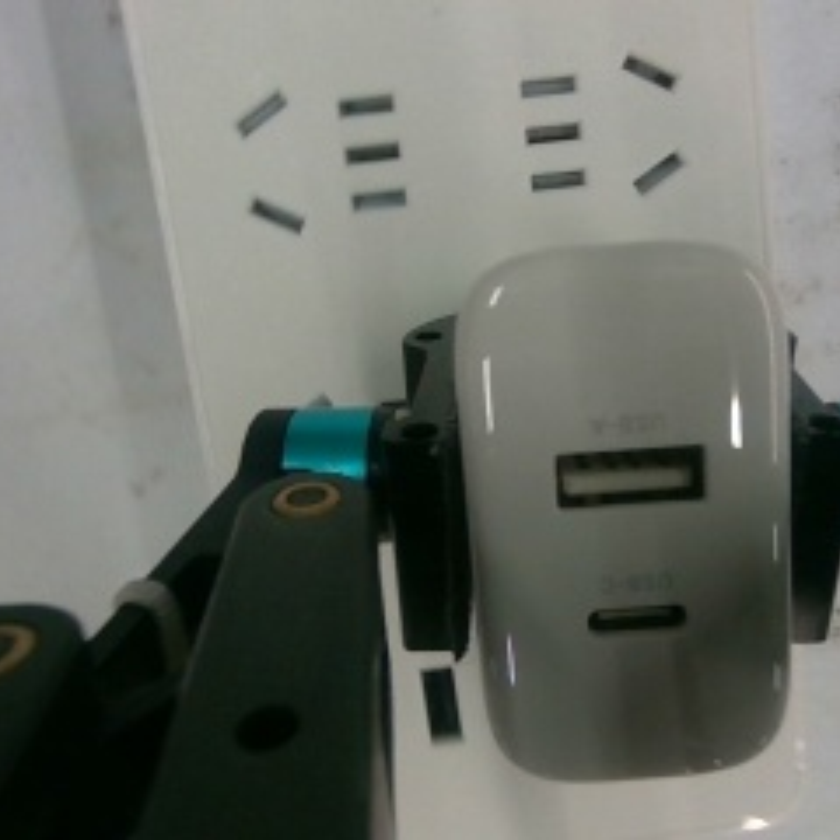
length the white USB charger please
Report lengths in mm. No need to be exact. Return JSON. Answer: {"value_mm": 57}
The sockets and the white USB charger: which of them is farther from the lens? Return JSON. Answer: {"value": "sockets"}
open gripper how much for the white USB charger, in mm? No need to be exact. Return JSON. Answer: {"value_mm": 33}
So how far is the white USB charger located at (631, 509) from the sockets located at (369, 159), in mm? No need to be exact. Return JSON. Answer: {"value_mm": 63}
